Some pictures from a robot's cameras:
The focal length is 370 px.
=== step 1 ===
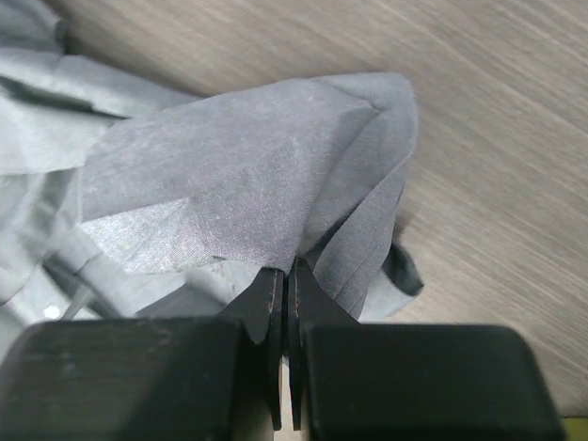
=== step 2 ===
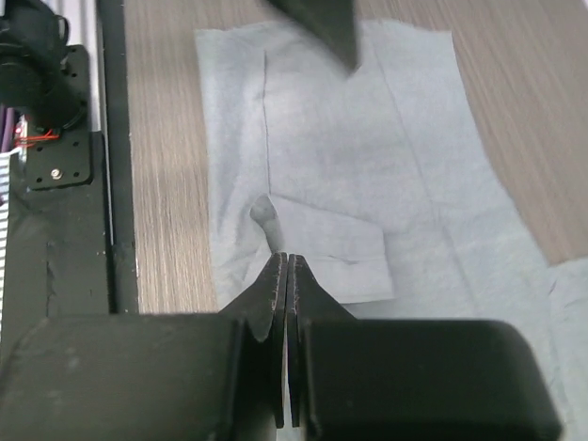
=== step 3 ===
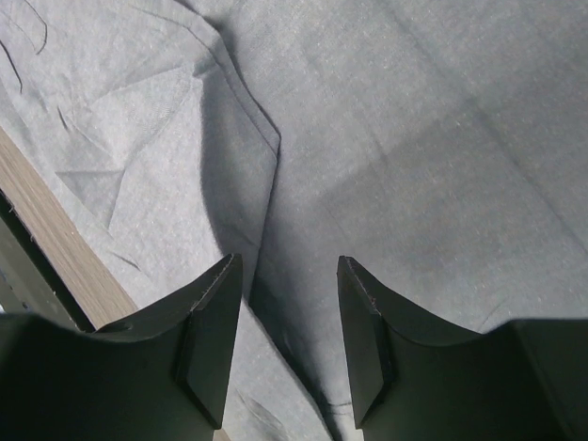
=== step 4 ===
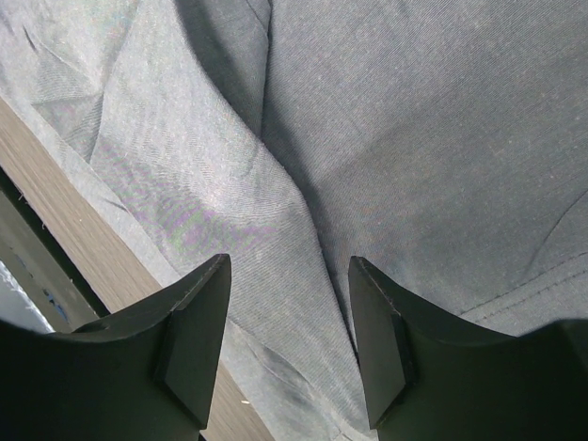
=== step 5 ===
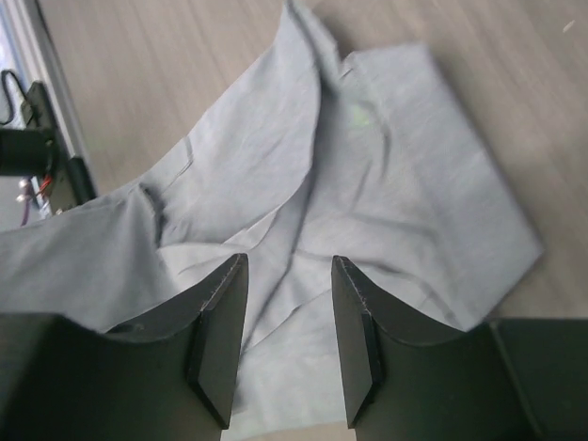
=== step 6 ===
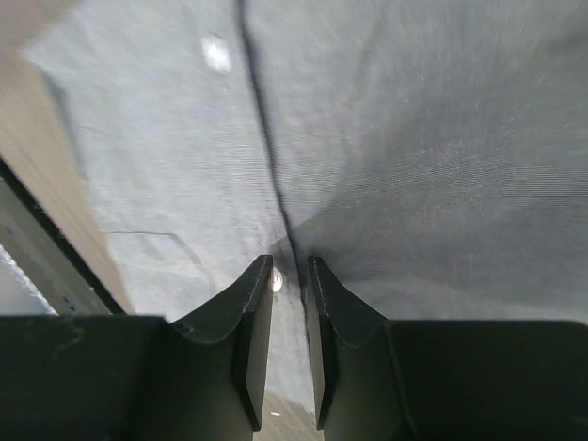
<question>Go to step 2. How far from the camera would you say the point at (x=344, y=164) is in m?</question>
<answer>0.45 m</answer>
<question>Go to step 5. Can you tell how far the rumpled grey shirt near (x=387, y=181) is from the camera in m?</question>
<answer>0.23 m</answer>
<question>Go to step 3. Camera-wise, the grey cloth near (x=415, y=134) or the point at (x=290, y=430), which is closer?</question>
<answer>the grey cloth near (x=415, y=134)</answer>
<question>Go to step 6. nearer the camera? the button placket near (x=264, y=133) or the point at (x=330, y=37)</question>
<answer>the point at (x=330, y=37)</answer>
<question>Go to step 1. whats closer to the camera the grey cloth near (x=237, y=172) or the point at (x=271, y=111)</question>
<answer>the grey cloth near (x=237, y=172)</answer>
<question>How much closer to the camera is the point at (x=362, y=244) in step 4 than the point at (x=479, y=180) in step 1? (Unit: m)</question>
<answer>0.08 m</answer>
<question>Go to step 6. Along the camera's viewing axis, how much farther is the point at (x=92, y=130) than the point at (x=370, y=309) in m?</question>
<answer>0.13 m</answer>
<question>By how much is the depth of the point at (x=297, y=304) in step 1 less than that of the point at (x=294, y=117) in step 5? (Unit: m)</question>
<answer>0.18 m</answer>
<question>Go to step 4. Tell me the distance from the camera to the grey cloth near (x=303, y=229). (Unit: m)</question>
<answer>0.17 m</answer>
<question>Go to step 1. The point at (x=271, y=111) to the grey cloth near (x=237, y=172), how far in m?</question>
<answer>0.05 m</answer>
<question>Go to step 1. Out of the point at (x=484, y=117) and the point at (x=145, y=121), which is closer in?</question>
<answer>the point at (x=145, y=121)</answer>
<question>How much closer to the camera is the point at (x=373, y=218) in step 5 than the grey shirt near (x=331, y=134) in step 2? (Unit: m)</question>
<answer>0.22 m</answer>
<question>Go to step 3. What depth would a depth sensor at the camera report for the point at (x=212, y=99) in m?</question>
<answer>0.18 m</answer>
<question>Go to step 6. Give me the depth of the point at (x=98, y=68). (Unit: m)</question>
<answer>0.20 m</answer>
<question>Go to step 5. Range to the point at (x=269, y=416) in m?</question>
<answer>0.31 m</answer>
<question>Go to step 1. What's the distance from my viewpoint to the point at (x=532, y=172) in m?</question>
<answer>0.24 m</answer>
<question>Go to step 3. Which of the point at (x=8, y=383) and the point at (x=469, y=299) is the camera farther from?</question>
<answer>the point at (x=469, y=299)</answer>
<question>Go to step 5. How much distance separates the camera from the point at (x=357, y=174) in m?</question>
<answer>0.24 m</answer>
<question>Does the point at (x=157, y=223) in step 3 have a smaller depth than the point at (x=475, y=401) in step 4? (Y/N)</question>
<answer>N</answer>
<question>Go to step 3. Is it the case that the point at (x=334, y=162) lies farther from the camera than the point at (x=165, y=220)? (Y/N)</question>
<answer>N</answer>
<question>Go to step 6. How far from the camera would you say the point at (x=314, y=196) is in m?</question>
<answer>0.16 m</answer>
